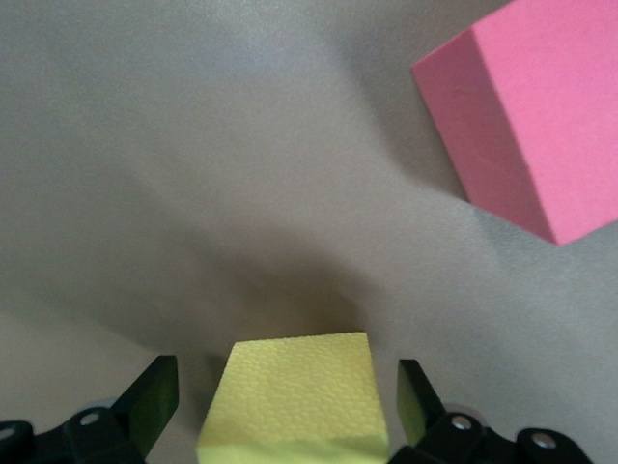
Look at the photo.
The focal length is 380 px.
> quick one: does the pink block @ x=519, y=92 move right or left to get to the yellow block @ x=296, y=400?
left
> With respect to the yellow block @ x=296, y=400, does the pink block @ x=519, y=92 appear down or up in the frame?
up
> If the robot picked up the pink block @ x=519, y=92 and set it down at the yellow block @ x=296, y=400, would the object move farther from the camera or closer to the camera?
farther
